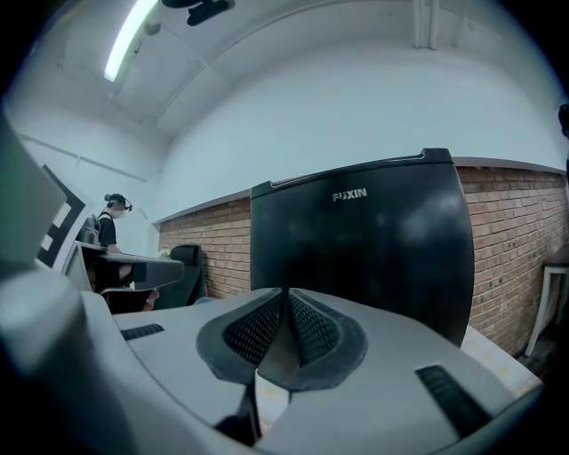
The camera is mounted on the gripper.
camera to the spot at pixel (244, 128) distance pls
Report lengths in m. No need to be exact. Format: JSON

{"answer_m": 0.92}

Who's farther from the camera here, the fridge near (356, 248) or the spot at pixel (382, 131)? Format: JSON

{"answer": "spot at pixel (382, 131)"}

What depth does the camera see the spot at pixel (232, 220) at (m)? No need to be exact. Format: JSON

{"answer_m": 0.98}

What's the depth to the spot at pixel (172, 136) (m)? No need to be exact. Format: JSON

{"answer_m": 2.00}

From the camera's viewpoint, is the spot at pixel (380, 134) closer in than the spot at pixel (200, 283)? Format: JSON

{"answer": true}

